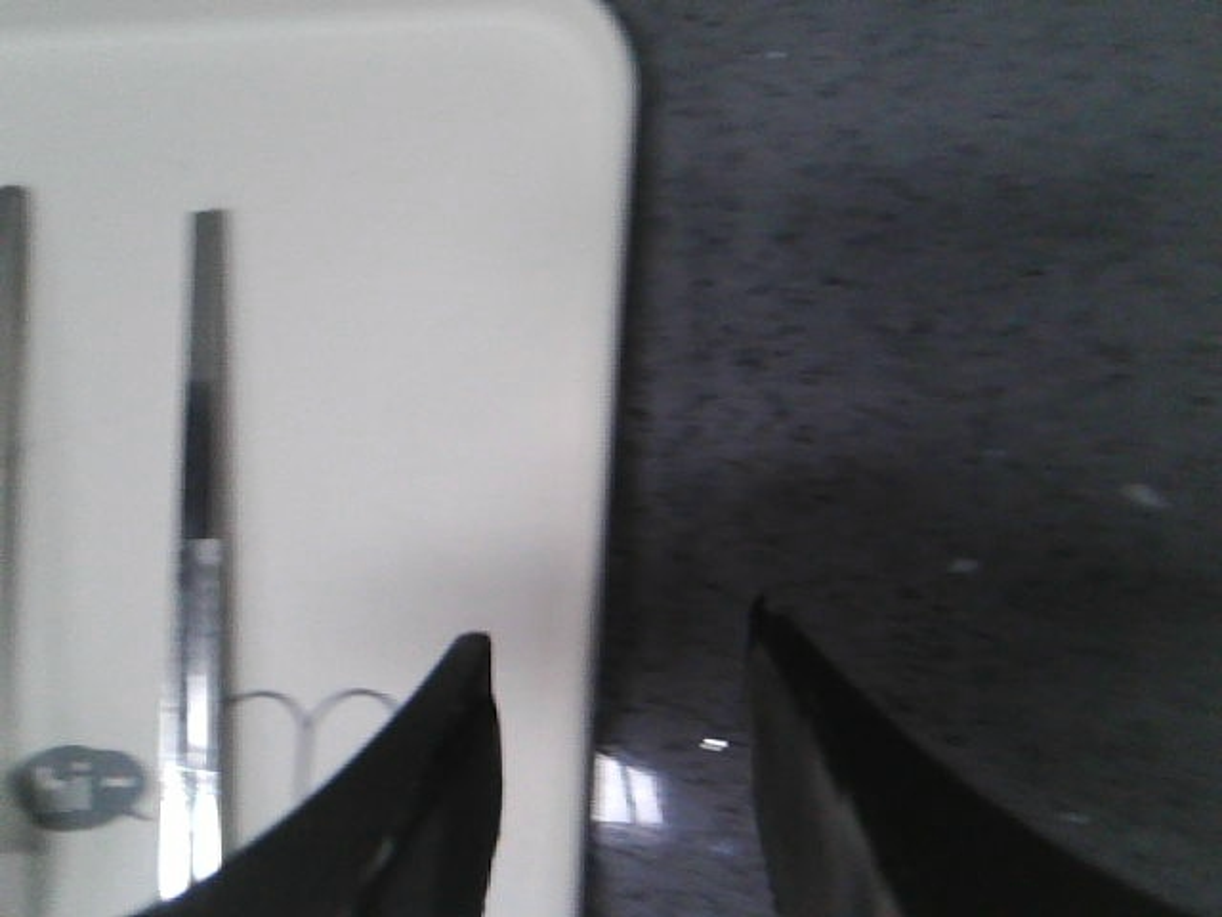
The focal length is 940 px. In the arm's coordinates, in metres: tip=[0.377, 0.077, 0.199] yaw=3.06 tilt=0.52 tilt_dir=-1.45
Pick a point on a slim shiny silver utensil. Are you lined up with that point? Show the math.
Slim shiny silver utensil: pixel (193, 730)
Spot straight below the gripper: (672, 646)
Offset right in the image ≈ -0.105 m
Offset up in the image ≈ -0.017 m
Image right, in the arm's axes = (cos(yaw), sin(yaw)) = (cos(3.06), sin(3.06)) = (-0.997, 0.082)
Image up, in the arm's axes = (-sin(yaw), cos(yaw)) = (-0.082, -0.997)
Move = offset right × image right + offset up × image up = -0.105 × (-0.997, 0.082) + (-0.017) × (-0.082, -0.997) = (0.106, 0.008) m
New position = tip + move = (0.377, 0.077) + (0.106, 0.008) = (0.483, 0.085) m
Distance to move = √(0.106² + 0.008²) = 0.106 m
Lined up (within 0.02 m)? 0.106 ≥ 0.02, so no
